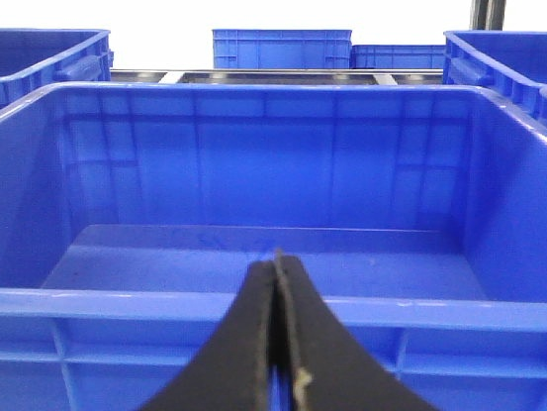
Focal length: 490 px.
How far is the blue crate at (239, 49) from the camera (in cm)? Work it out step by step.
Real span ≈ 42.5 cm
Edge pixels: (214, 49), (350, 49)
Span in pixels = 350 − 214 = 136 px
Depth = focal length × real span / span in pixels = 490 × 42.5 / 136 = 153.1 cm
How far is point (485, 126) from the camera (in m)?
0.451
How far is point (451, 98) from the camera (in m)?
0.471
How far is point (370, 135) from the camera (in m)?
0.487
